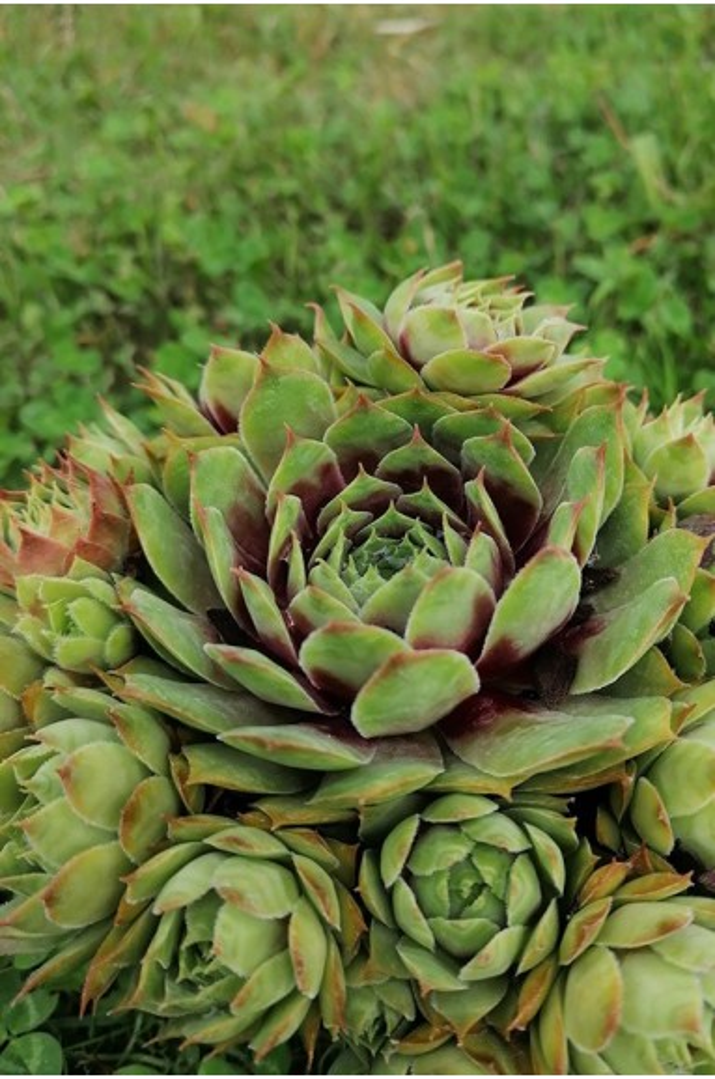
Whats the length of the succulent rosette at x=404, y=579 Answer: ~13.0 cm
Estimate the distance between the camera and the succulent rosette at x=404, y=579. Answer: ~44.8 cm
